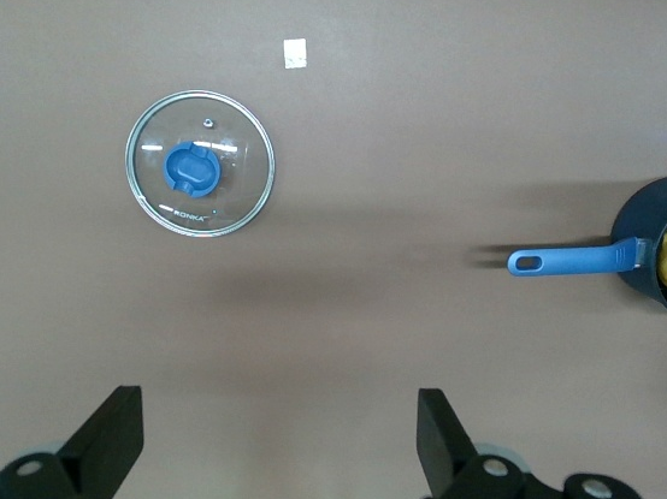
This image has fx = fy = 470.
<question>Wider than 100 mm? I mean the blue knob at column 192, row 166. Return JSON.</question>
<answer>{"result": false}</answer>
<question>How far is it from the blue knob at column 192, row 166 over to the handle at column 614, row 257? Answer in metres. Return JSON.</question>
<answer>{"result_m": 0.476}</answer>
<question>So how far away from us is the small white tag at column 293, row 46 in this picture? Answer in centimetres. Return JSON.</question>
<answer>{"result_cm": 52.2}</answer>
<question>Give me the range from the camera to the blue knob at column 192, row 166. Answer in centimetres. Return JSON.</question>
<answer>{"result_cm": 50.2}</answer>
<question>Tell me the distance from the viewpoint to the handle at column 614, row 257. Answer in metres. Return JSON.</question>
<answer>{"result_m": 0.515}</answer>
